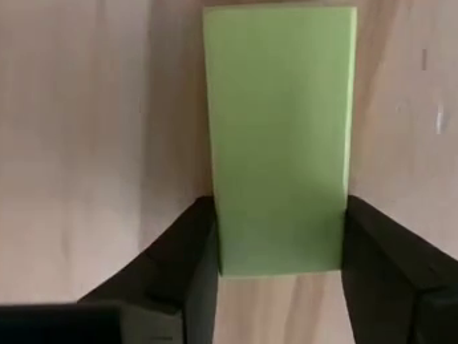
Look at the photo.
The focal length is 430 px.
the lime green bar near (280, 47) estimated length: 0.06 metres
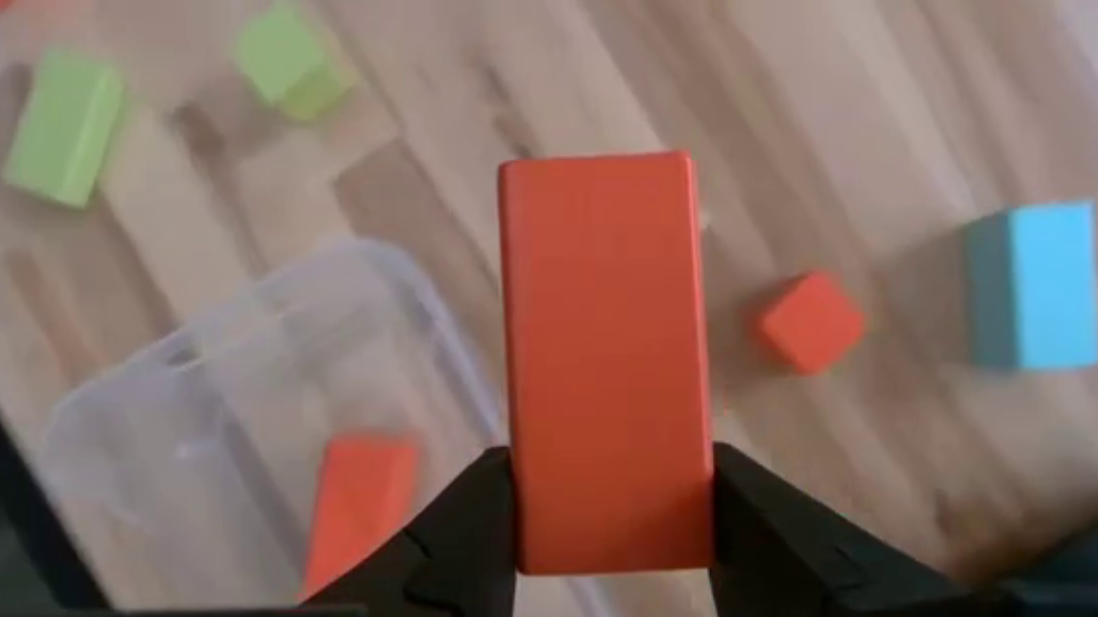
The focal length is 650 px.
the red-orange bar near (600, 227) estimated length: 0.06 metres
